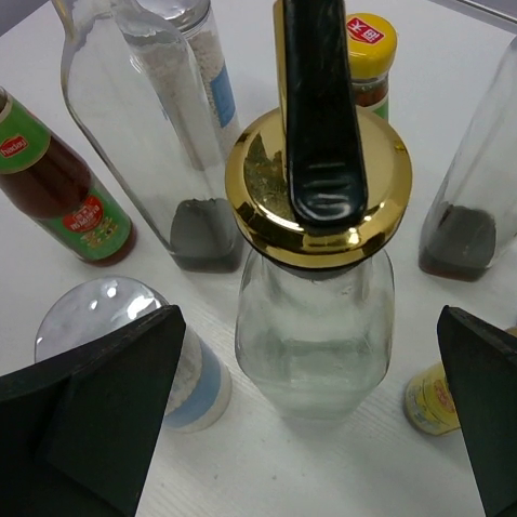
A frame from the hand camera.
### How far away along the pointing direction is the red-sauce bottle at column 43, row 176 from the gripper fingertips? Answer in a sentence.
The fingertips would come level with the red-sauce bottle at column 43, row 176 after a forward move of 0.117 m.

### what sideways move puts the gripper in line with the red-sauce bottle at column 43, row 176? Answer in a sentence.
Taken left-right from the claw, the red-sauce bottle at column 43, row 176 is located 0.158 m left.

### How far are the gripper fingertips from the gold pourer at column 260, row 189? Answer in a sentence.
Right now, the gold pourer at column 260, row 189 is 0.080 m from the gripper tips.

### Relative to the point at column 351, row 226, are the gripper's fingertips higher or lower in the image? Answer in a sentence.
The gripper's fingertips are lower in the image.

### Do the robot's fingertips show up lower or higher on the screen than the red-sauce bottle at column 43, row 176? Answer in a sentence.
In the image, the robot's fingertips appear lower than the red-sauce bottle at column 43, row 176.

